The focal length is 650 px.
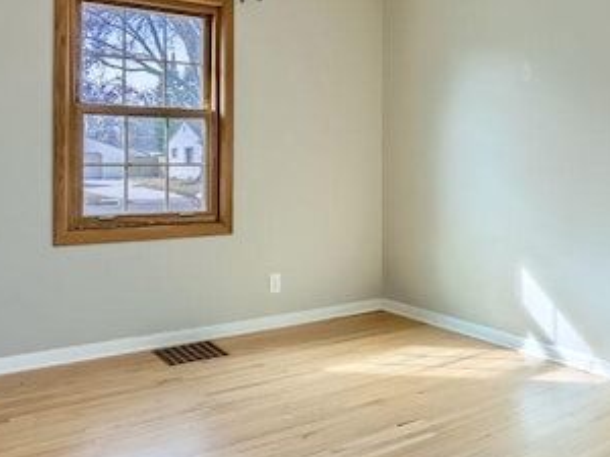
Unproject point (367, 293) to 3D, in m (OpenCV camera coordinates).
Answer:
(0.47, 0.47, 4.95)

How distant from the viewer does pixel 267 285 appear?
14.6 ft

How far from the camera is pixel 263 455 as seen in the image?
8.63ft

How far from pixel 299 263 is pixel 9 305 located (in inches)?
72.2

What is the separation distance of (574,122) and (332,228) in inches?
73.5

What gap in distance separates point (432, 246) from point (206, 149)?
5.50 ft

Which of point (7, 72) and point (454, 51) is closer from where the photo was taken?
point (7, 72)

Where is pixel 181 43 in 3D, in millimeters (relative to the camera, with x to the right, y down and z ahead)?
(-777, -1178, 4054)

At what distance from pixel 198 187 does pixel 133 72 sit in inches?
32.7

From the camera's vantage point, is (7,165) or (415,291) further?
(415,291)

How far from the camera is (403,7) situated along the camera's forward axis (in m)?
4.57

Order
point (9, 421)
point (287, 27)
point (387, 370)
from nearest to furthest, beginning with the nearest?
point (9, 421)
point (387, 370)
point (287, 27)

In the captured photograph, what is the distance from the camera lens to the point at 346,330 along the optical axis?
444 centimetres

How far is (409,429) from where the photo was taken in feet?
9.36

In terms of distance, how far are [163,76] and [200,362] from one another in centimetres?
172

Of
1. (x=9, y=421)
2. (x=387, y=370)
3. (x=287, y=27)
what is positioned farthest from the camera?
(x=287, y=27)

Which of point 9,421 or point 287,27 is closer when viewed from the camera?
point 9,421

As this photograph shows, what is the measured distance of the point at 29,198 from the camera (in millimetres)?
3570

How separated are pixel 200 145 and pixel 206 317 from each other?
1.09 m

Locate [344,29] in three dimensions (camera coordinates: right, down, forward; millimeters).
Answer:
(289, -1453, 4600)

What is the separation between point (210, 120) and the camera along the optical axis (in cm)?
416

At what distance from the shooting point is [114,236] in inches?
151

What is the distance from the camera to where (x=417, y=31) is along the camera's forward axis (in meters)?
4.46
